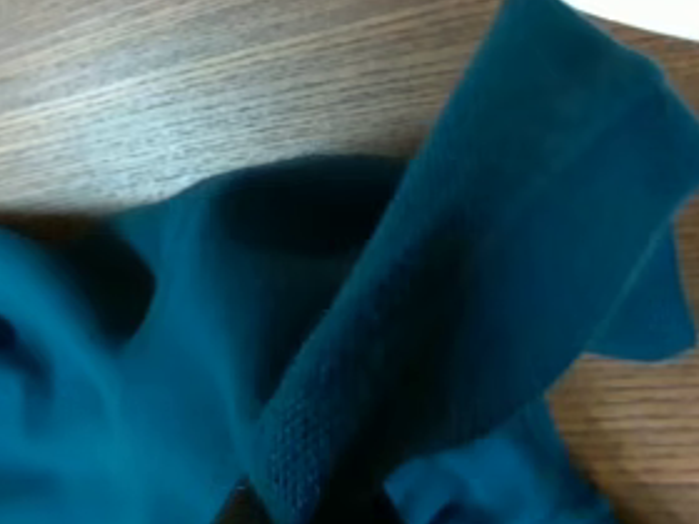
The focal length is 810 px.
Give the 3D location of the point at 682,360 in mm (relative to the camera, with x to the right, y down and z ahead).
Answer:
(90, 26, 223)

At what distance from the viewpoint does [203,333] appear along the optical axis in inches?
10.59

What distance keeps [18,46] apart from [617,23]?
0.717 ft

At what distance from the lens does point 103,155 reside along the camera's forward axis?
29.5 centimetres

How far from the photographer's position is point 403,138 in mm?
243

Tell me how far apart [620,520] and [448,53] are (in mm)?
143

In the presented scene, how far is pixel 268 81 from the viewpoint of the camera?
0.259 m

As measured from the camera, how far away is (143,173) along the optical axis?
0.947 ft

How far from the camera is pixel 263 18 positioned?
0.835 ft

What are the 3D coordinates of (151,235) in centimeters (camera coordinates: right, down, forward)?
(-7.2, -1.0, 28.9)

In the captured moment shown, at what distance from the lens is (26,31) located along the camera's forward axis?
0.299 metres

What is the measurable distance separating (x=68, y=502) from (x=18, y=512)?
0.029 meters

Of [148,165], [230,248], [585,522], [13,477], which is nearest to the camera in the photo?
[585,522]

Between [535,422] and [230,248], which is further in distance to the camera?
[230,248]

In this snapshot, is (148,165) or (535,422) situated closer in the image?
(535,422)

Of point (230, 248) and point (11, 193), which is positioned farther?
point (11, 193)

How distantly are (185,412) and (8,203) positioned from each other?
0.118 m

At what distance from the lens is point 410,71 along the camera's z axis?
0.781 feet

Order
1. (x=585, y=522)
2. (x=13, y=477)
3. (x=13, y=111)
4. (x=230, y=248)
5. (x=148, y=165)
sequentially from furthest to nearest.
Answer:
(x=13, y=477)
(x=13, y=111)
(x=148, y=165)
(x=230, y=248)
(x=585, y=522)

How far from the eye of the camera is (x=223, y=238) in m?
0.262

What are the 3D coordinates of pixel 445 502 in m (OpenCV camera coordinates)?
(0.028, 0.072, 0.248)

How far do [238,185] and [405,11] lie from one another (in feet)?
0.253

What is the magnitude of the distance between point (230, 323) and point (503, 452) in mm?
92
